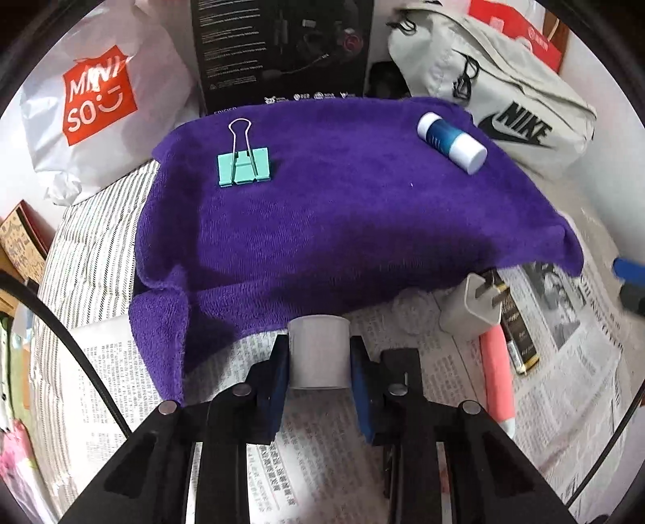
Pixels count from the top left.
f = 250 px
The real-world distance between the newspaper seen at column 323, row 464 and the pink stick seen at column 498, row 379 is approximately 11 centimeters.
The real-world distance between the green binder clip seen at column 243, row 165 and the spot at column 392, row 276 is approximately 14 centimeters.
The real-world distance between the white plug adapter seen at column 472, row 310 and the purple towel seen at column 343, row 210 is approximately 11 centimeters.
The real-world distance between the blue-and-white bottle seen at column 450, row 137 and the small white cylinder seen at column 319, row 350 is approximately 23 centimeters.
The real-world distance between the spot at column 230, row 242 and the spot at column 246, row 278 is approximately 3 centimeters.
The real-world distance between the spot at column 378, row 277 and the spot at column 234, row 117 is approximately 21 centimeters.
